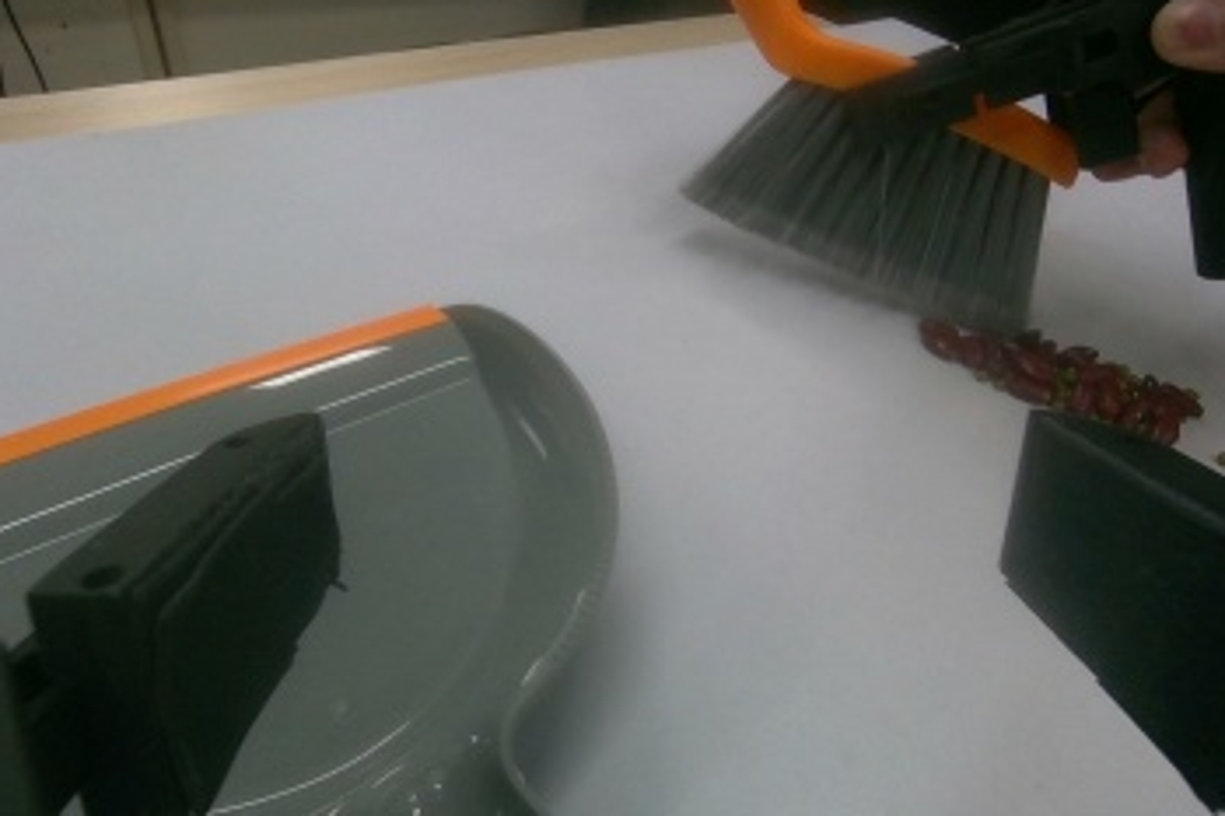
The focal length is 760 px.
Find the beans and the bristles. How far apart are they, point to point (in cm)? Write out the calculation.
Beans: pixel (1058, 376), depth ≈ 27.5 cm
Bristles: pixel (880, 194), depth ≈ 28.2 cm
Difference across the image ≈ 9.3 cm
Depth difference = 28.2 − 27.5 = 0.7 cm
Total distance = √(difference across the image² + depth difference²) = √(9.3² + 0.7²) = 9.3 cm
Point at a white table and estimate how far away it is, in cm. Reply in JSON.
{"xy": [379, 204], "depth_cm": 31.3}
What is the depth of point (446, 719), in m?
0.16
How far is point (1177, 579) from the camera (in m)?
0.07
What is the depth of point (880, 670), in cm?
18.6
